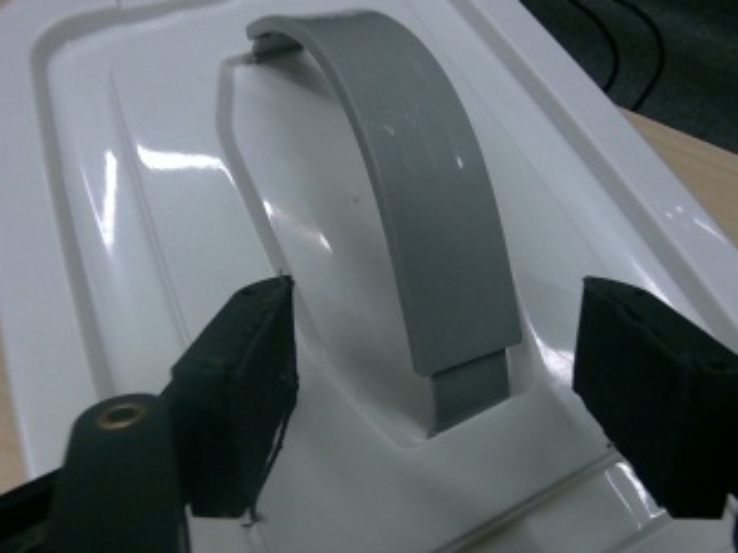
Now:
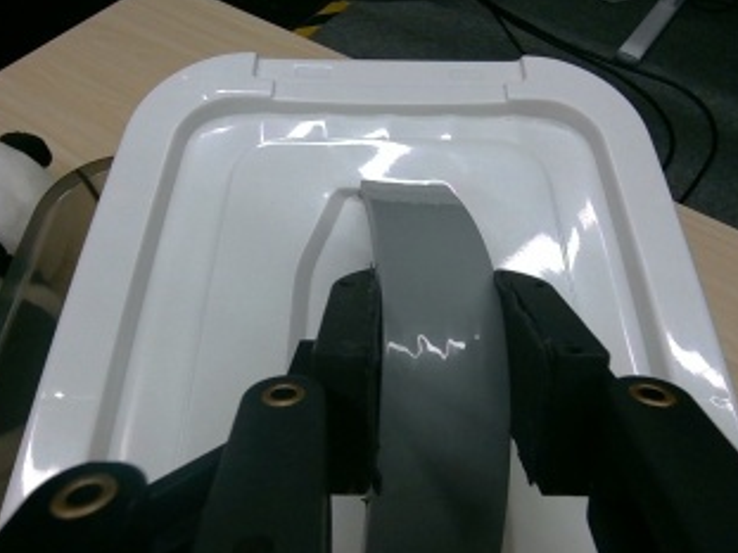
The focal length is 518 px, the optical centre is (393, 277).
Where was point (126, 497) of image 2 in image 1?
on the gripper
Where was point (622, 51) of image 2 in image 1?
out of view
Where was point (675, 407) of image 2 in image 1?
on the gripper
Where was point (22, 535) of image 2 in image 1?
on the gripper
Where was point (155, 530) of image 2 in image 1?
on the gripper
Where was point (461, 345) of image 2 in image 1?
out of view
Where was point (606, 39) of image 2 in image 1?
out of view
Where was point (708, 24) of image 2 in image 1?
out of view
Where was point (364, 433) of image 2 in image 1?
on the gripper
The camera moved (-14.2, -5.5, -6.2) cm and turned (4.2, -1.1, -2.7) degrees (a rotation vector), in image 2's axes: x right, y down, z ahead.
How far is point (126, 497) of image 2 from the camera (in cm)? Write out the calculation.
Match in image 1: it moves with the camera, so can't triangulate
Depth ≈ 6.0 cm
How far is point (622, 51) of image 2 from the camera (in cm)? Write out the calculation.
Match in image 1: out of view, so can't triangulate
Depth ≈ 154.0 cm
